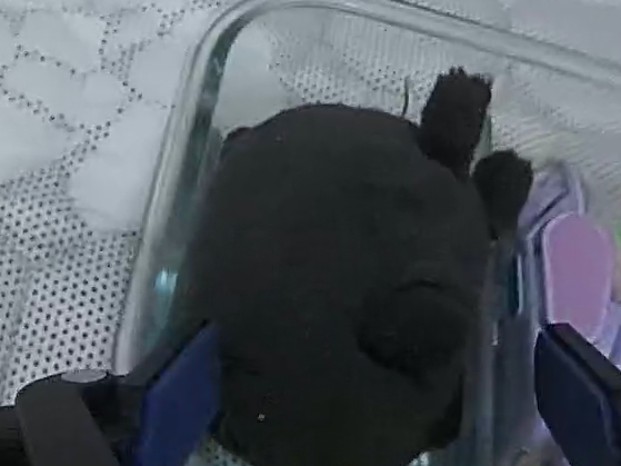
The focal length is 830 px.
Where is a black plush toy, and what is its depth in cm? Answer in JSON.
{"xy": [339, 255], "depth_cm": 15.9}
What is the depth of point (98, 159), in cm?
22.1
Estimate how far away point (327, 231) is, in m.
0.161
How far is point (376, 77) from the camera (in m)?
0.274
